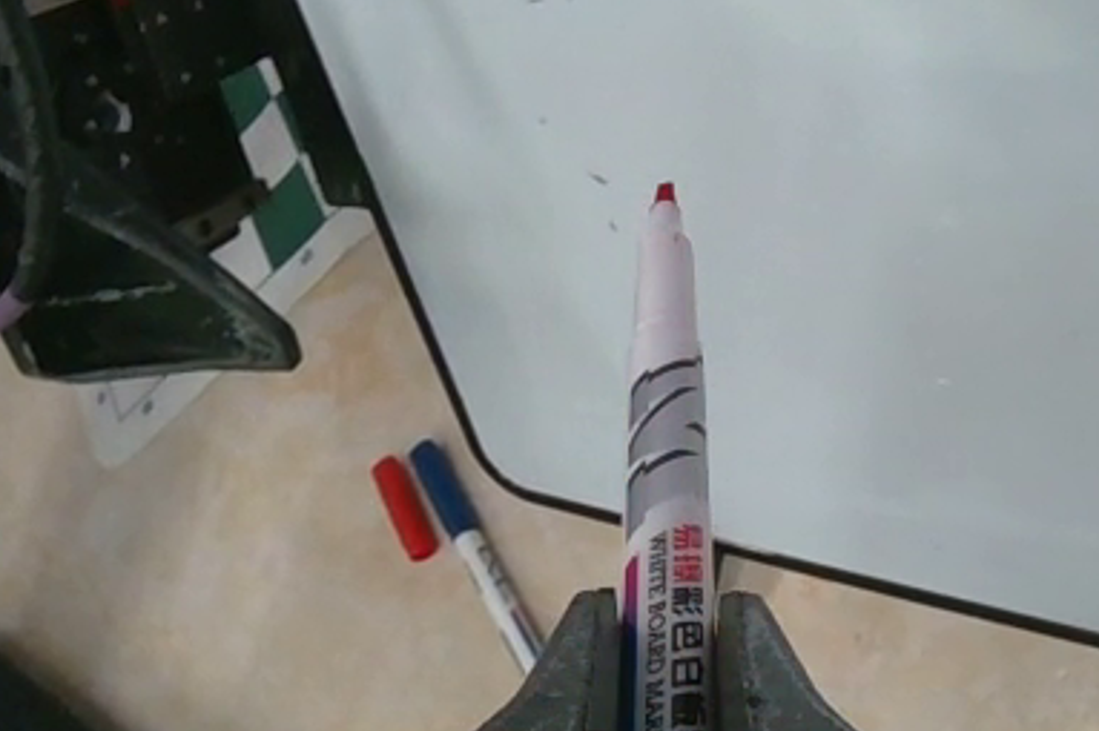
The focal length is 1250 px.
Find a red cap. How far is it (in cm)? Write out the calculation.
Pixel: (388, 471)
Edges: (384, 457), (425, 558)
Size in pixels = sqrt((425 - 384)^2 + (558 - 457)^2) = 109 px
Real size: about 4.3 cm
Distance = focal length * real size / size in pixels = 1250 * 4.3 / 109 = 49.3 cm
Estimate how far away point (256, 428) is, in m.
0.527
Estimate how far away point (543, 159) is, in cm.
30.7
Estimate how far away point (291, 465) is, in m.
0.514
